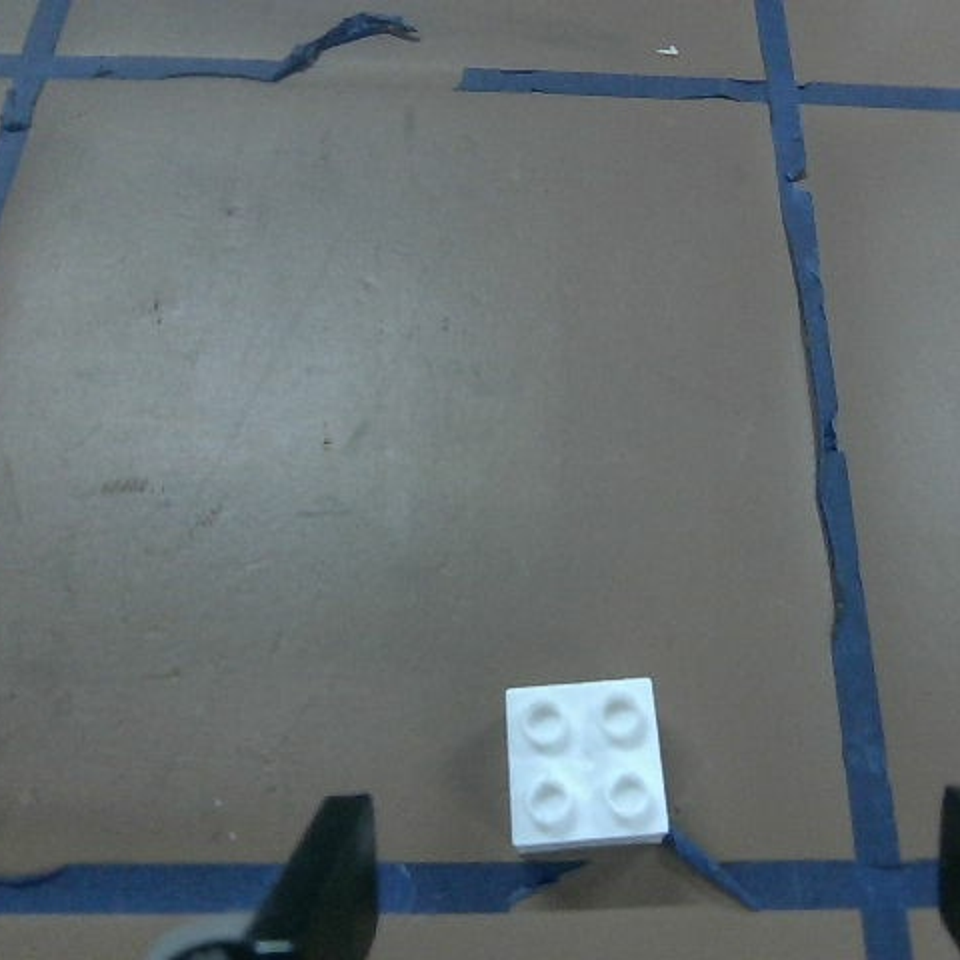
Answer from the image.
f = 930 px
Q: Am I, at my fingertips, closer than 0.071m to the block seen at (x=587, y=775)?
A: yep
